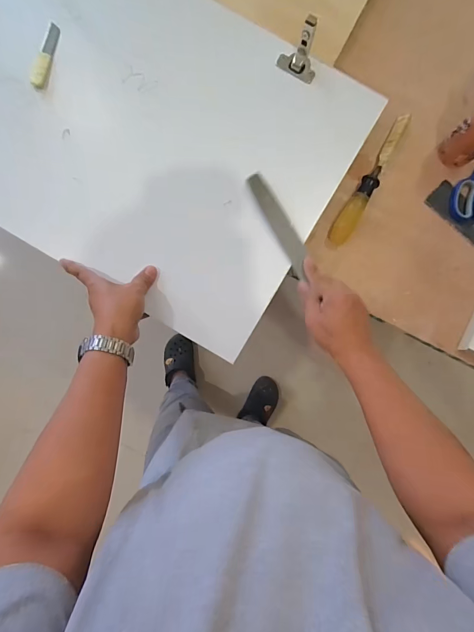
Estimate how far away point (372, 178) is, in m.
0.517
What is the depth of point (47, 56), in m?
0.502
